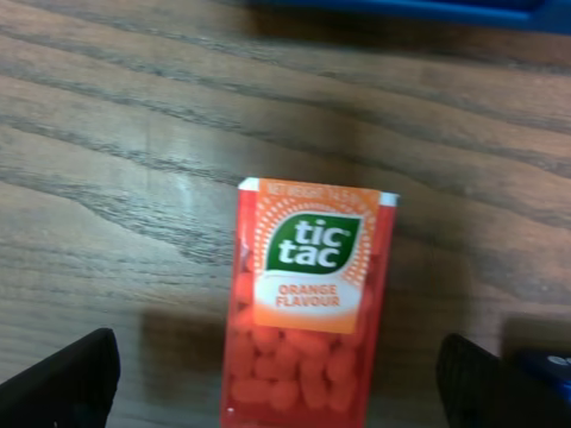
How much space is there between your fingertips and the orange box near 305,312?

roughly 15 mm

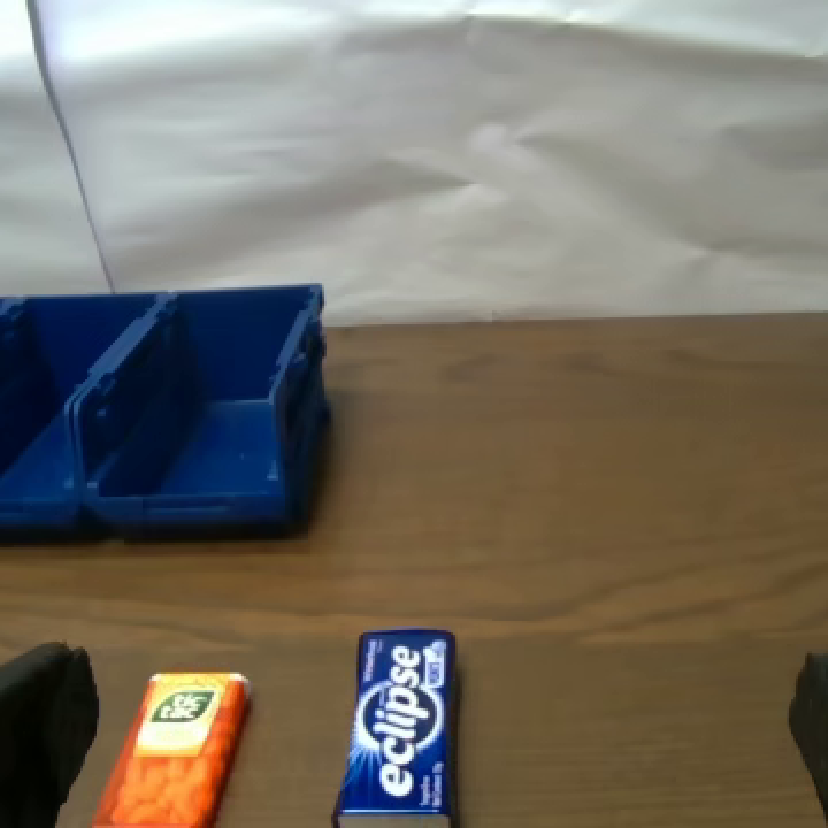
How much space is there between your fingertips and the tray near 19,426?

roughly 441 mm

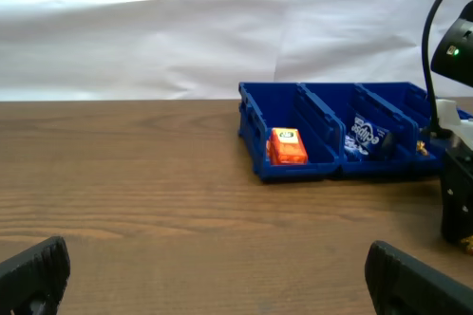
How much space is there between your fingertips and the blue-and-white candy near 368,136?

roughly 423 mm

